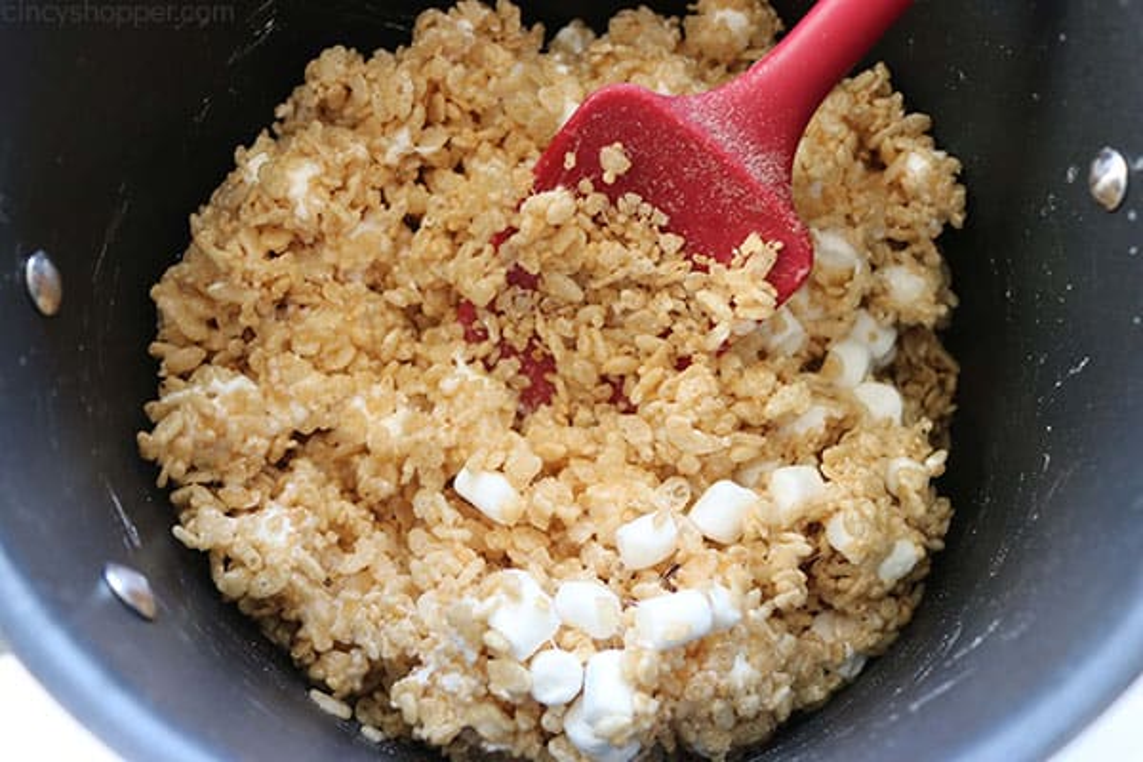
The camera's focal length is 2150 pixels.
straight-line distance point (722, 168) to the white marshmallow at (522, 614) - 10 centimetres.
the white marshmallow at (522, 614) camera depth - 40 centimetres.
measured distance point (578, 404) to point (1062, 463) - 10 centimetres.
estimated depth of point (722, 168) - 43 centimetres.
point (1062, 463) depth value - 41 centimetres.
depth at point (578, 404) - 44 centimetres.
